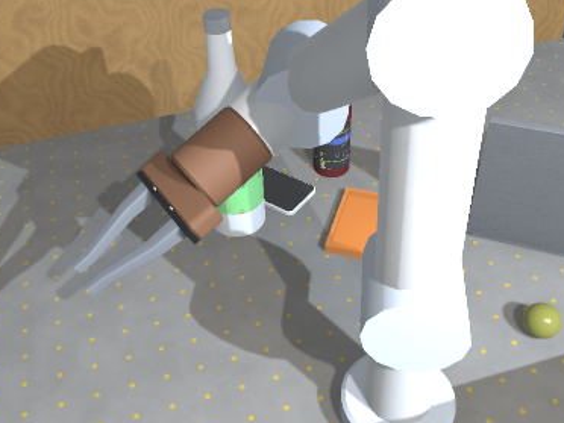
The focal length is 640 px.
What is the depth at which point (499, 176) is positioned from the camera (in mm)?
727

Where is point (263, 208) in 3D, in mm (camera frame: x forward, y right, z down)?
(863, -26, -4)

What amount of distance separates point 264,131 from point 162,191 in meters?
0.108

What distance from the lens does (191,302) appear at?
30.71 inches

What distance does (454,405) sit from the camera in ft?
2.074

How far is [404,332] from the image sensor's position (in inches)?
19.72

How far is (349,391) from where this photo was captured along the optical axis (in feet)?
2.114

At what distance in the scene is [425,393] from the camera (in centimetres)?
58.8

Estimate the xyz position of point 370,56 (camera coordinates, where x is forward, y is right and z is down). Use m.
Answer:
(0.345, 0.048, -0.084)

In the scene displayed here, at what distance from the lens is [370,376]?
600 mm

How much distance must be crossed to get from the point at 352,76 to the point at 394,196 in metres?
0.088

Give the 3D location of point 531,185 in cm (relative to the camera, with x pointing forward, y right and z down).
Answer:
(72.1, 27.8, -2.9)

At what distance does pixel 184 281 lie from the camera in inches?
31.72

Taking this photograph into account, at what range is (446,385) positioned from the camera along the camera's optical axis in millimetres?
646
